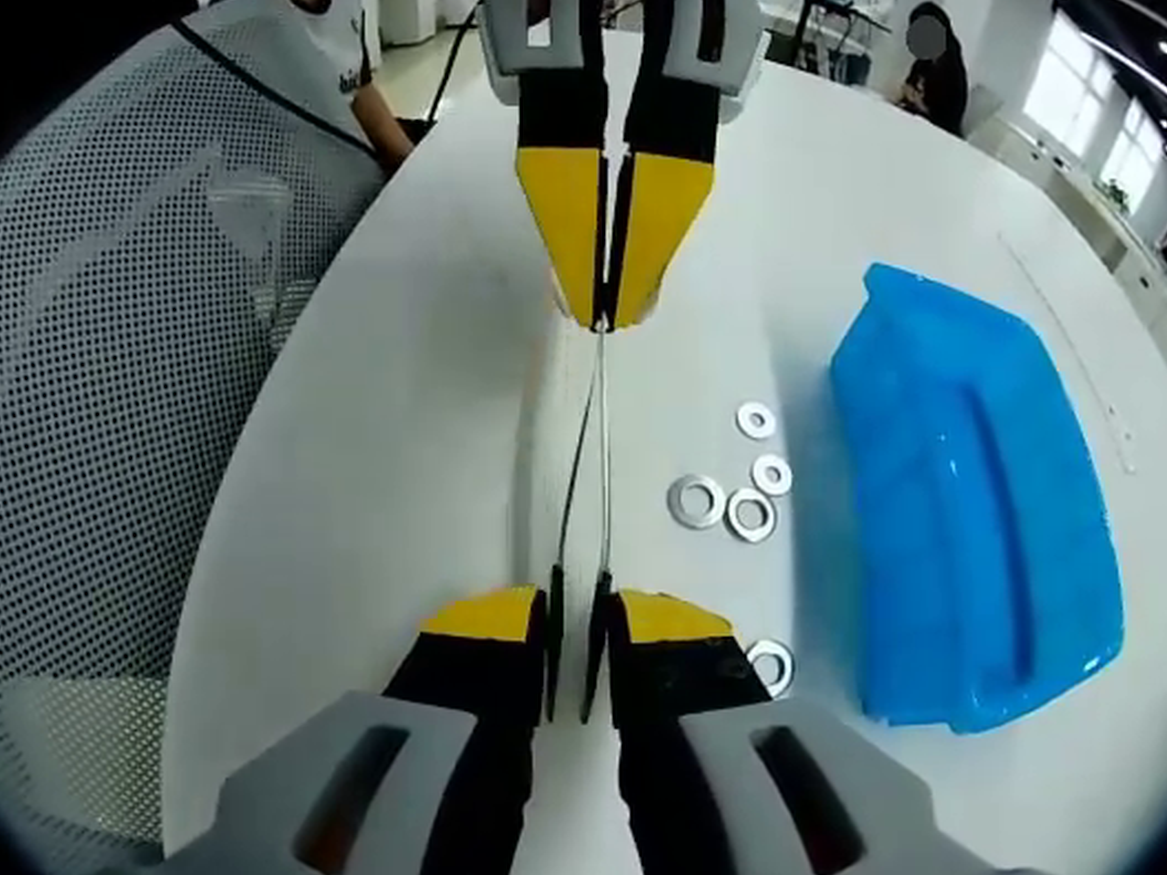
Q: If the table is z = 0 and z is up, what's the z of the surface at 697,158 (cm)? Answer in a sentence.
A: It's 9.1cm up.
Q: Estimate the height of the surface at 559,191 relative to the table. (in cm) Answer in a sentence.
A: It's 8.1cm up.
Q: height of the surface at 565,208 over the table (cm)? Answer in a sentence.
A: Its height is 7.7cm.
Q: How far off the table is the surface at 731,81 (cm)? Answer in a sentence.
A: Its height is 11.0cm.
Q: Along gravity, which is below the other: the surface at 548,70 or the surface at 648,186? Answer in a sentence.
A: The surface at 648,186 is lower.
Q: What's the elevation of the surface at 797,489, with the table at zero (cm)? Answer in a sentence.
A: It's 0.0cm up.
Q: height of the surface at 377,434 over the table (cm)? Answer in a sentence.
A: Its height is 0.0cm.
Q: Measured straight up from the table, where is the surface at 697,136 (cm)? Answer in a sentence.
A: It's 9.6cm up.
